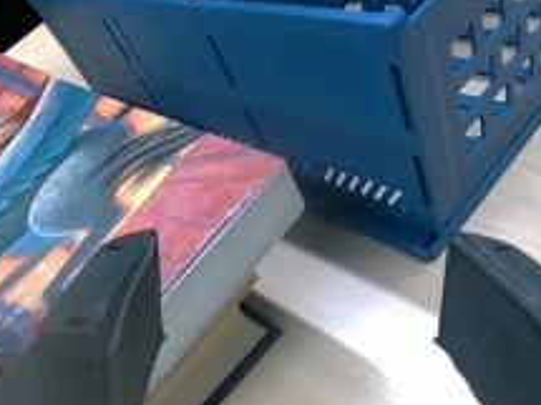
What's the camera depth reading for the darker book at [217, 355]? A rough figure will do. 21 centimeters.
How much extra depth does the surface at [66, 265] have over the surface at [481, 335]? A rough figure will do. 7 centimeters.
Relative to the camera, is the surface at [147, 169] nearer than the surface at [242, 355]? Yes.
Would you say the surface at [353, 396] or the surface at [539, 16] is farther from the camera? The surface at [539, 16].
What's the distance to the surface at [418, 212] from the camera position? A rough figure will do. 20 centimeters.
Judging from the image, how far is the surface at [353, 396] from the darker book at [217, 355]? A rough figure will do. 6 centimeters.
